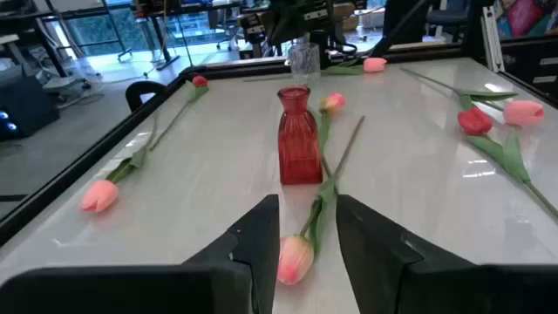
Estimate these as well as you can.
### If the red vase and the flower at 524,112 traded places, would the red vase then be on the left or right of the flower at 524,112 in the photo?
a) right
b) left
a

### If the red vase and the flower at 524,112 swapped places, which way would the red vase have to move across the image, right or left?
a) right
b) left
a

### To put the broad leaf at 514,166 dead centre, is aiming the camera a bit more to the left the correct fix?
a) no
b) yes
a

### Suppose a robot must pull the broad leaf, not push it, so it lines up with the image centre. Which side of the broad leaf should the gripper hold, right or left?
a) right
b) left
b

